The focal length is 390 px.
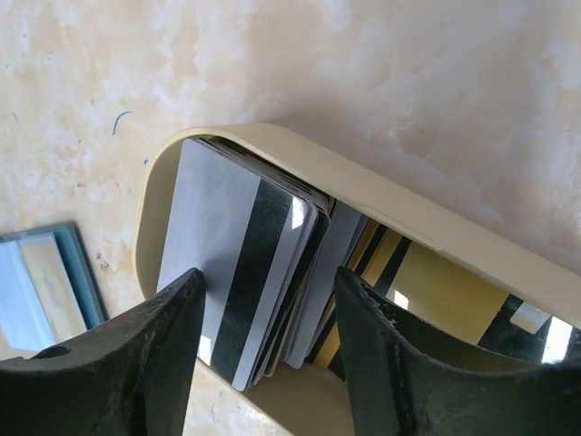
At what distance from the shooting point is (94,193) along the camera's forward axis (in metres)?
0.242

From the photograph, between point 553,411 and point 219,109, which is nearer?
point 553,411

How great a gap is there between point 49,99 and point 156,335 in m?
0.217

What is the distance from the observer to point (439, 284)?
145 mm

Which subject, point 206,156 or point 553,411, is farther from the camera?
point 206,156

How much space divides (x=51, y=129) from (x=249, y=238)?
189 millimetres

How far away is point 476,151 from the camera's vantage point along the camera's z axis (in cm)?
13.6

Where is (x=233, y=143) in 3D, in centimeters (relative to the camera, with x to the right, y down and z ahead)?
(-2.0, -2.6, 13.8)

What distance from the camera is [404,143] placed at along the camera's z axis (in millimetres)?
147

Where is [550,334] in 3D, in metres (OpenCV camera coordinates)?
(0.086, 0.038, 0.130)

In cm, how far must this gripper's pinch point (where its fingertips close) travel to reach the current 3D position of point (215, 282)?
2.1

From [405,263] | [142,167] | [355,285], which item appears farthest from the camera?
[142,167]

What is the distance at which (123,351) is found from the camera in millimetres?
71

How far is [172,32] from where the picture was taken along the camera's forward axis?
0.181 metres

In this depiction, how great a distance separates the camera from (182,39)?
0.180m

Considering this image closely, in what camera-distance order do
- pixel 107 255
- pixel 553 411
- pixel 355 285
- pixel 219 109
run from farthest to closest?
1. pixel 107 255
2. pixel 219 109
3. pixel 355 285
4. pixel 553 411

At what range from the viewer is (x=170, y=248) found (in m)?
0.154

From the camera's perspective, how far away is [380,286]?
158 millimetres

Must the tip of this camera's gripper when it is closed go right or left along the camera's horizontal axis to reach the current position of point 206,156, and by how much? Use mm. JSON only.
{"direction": "left", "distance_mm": 21}

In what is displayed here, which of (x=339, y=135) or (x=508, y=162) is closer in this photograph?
(x=508, y=162)

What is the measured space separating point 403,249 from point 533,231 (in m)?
0.043

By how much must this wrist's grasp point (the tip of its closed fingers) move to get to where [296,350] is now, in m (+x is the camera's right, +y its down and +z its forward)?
(0.010, 0.033, 0.013)

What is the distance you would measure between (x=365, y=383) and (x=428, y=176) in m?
0.079

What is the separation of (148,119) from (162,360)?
5.80 inches

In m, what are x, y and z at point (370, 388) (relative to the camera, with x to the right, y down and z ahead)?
(0.020, 0.042, 0.098)

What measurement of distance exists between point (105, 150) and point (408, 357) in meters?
0.211

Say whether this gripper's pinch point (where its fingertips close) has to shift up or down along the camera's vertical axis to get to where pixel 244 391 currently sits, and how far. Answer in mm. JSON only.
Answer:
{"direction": "down", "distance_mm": 46}
